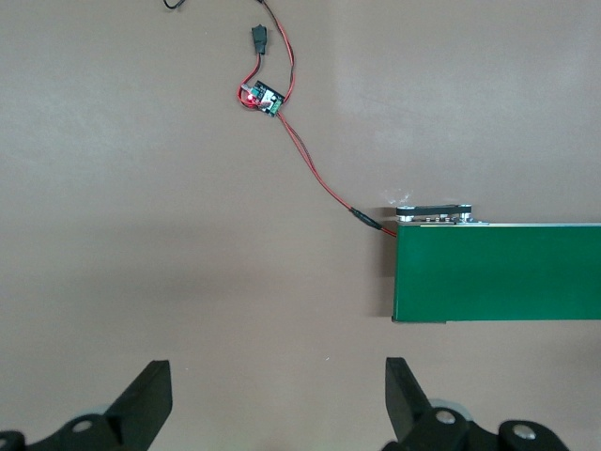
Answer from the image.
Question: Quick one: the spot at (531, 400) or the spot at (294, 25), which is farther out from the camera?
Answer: the spot at (531, 400)

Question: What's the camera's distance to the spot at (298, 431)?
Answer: 66.9 cm

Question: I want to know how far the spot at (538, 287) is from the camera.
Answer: 54.5 cm

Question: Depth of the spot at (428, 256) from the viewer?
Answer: 54.0 cm

